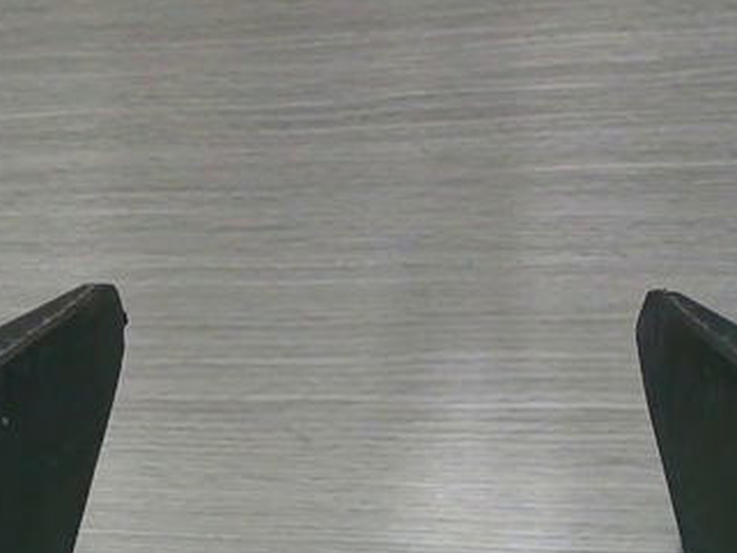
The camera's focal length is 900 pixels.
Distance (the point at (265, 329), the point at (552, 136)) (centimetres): 13.5
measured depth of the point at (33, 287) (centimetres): 38.1
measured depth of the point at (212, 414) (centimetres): 36.3
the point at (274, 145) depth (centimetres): 36.3
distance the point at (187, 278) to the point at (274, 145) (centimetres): 6.4
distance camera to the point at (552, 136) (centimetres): 34.2
